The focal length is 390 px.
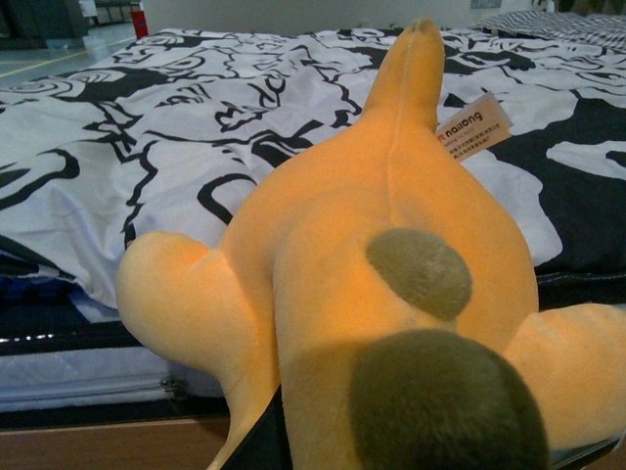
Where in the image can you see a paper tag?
[474, 127]

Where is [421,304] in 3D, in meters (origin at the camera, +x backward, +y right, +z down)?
(-0.067, 0.019, 0.011)

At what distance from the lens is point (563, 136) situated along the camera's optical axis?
0.377 metres

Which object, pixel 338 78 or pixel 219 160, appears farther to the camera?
pixel 338 78

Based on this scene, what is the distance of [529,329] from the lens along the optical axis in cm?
11.6

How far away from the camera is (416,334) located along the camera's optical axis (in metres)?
0.063

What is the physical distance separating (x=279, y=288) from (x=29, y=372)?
0.225 meters

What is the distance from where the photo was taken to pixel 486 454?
50mm

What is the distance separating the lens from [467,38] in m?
1.131

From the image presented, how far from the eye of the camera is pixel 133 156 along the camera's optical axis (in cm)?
32.5

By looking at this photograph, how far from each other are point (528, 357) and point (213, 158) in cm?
24.6

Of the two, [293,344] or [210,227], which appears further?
[210,227]

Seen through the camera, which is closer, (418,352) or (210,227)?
(418,352)

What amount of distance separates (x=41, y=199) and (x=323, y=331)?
0.744ft

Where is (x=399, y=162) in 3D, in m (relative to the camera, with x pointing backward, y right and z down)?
(-0.134, 0.030, -0.027)

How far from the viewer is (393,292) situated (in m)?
0.068

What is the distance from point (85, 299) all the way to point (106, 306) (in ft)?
0.058

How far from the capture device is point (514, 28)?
1199 millimetres

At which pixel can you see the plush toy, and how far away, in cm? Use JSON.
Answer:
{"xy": [372, 255], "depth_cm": 7.4}
